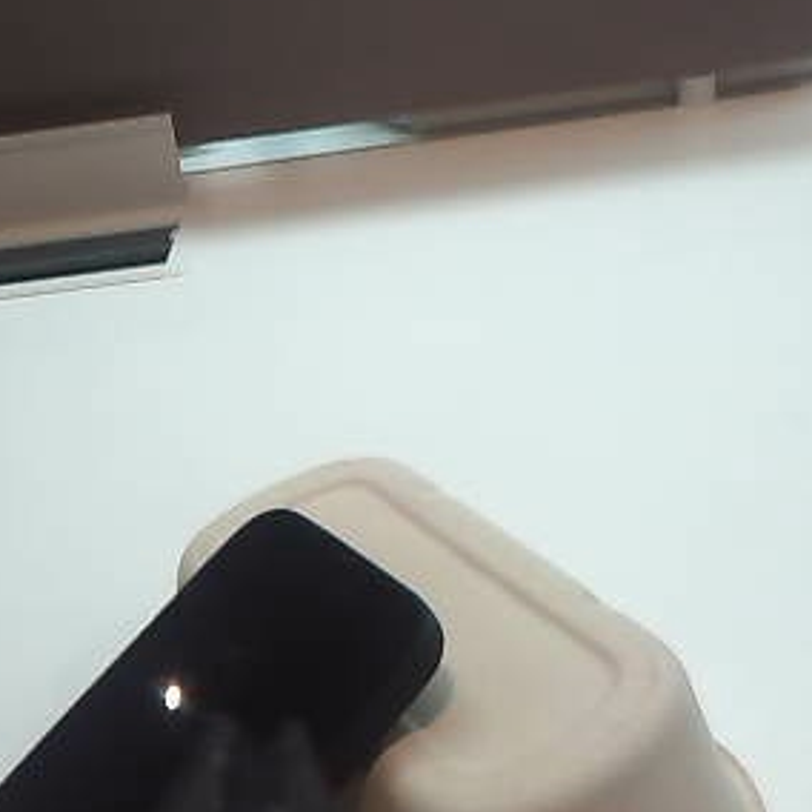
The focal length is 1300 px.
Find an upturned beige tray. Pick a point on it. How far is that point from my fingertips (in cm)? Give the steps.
Where the fingertips would meet: at (260, 776), depth ≈ 9.6 cm
Upturned beige tray: at (553, 736), depth ≈ 30.6 cm
Forward = object depth - fingertip depth = 30.6 - 9.6 = 21.0 cm
Right of the fingertips ≈ 4.9 cm
Down from the fingertips ≈ 7.2 cm
Total distance = sqrt(forward^2 + right^2 + down^2) = sqrt(21.0^2 + 4.9^2 + 7.2^2) = 22.7 cm
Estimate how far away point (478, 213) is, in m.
0.730
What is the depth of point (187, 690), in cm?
31.5
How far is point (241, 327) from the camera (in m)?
0.638
